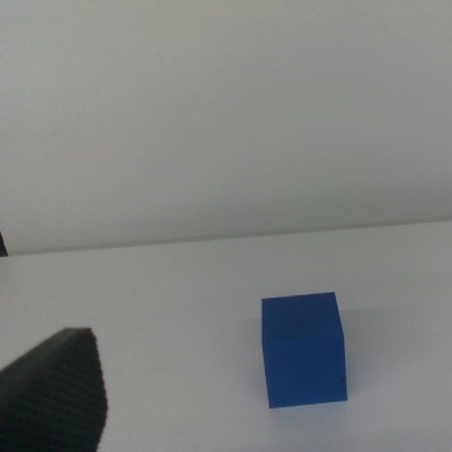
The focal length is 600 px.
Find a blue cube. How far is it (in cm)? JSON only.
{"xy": [305, 349], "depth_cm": 35.4}
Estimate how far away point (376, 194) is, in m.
0.627
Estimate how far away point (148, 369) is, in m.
0.415
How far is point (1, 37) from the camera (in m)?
0.532
